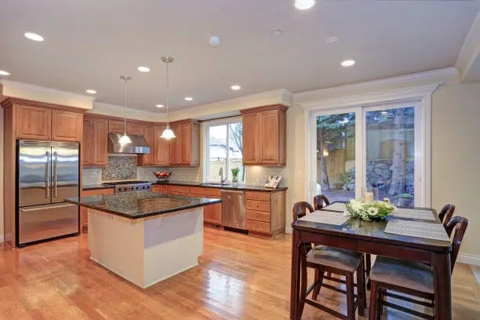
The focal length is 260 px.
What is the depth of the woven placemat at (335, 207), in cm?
291.0
